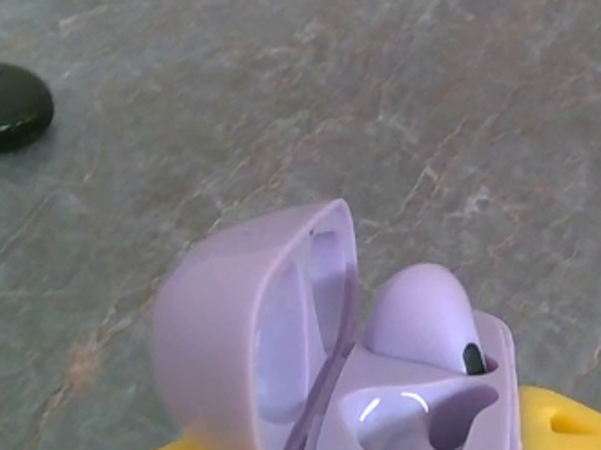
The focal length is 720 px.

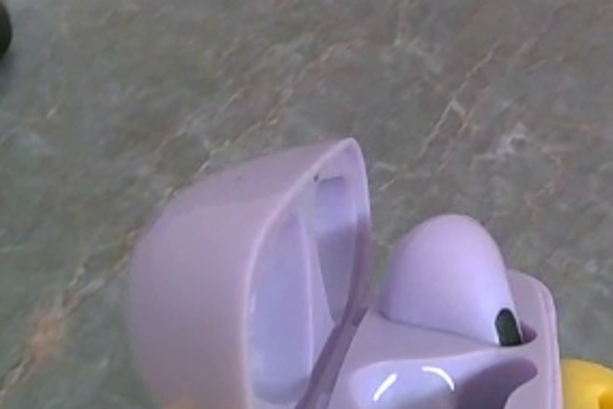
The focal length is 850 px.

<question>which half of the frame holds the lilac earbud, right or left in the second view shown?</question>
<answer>right</answer>
